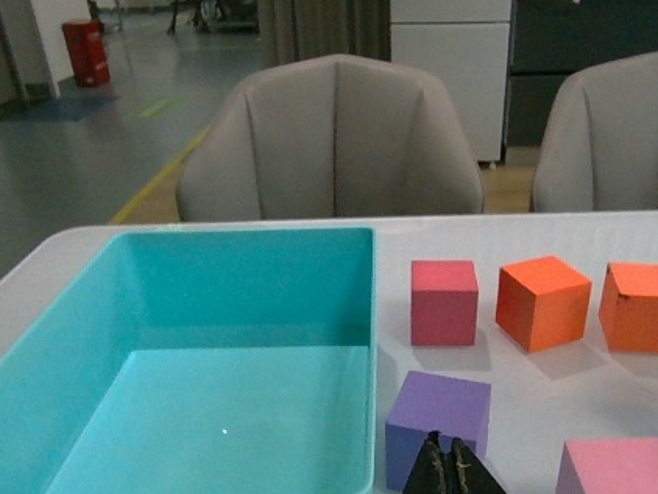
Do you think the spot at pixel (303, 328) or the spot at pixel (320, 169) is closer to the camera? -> the spot at pixel (303, 328)
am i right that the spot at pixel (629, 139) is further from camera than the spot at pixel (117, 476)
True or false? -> true
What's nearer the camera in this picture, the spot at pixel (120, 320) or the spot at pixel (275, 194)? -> the spot at pixel (120, 320)
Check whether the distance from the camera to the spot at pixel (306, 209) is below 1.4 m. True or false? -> true
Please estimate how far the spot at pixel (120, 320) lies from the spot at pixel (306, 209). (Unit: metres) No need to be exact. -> about 0.55 m
